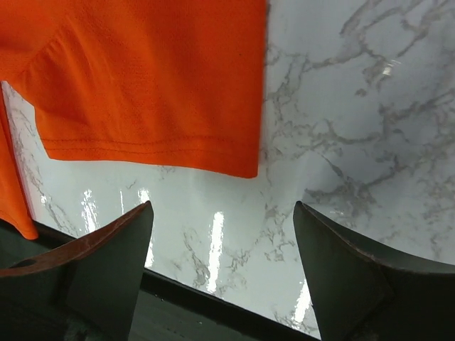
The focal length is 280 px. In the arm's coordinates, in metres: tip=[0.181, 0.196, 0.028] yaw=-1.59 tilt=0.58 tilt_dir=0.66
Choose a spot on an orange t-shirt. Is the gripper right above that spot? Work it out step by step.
Orange t-shirt: at (152, 82)
Where the gripper would land: (236, 192)
Offset right in the image ≈ -0.046 m
Offset up in the image ≈ 0.063 m
Image right, in the arm's axes = (cos(yaw), sin(yaw)) = (cos(-1.59), sin(-1.59)) = (-0.019, -1.000)
Image up, in the arm's axes = (-sin(yaw), cos(yaw)) = (1.000, -0.019)
Move = offset right * image right + offset up * image up = -0.046 * (-0.019, -1.000) + 0.063 * (1.000, -0.019) = (0.064, 0.045) m
New position = tip + move = (0.181, 0.196) + (0.064, 0.045) = (0.245, 0.241) m
Length of the move = sqrt(0.064^2 + 0.045^2) = 0.078 m
Lined up (within 0.02 m)? 0.078 >= 0.02, so no
